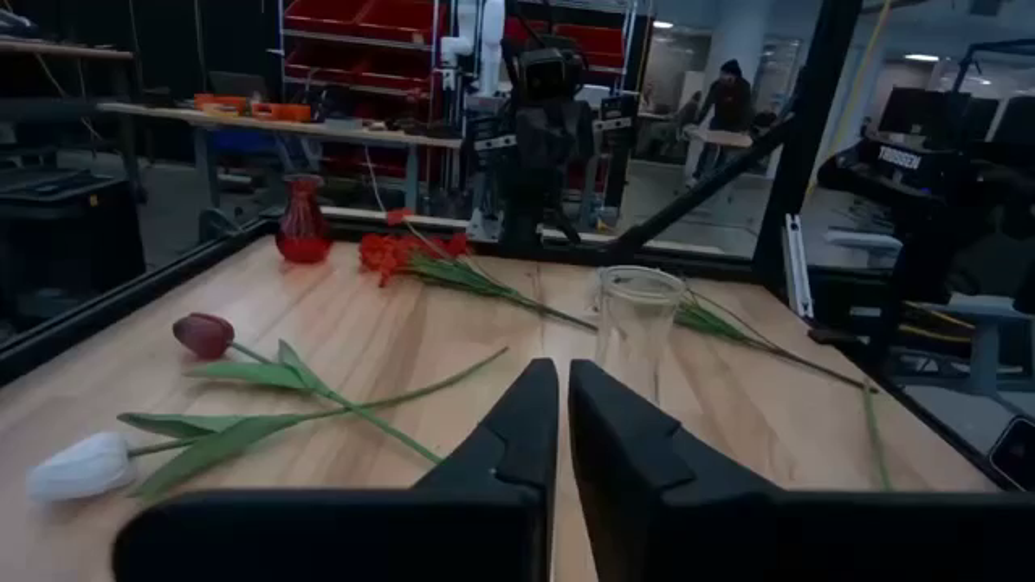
How long is the red flower near 202,330, as best you can tell?
[1] 20 mm
[2] 43 mm
[3] 9 mm
[4] 4 mm
Answer: 2
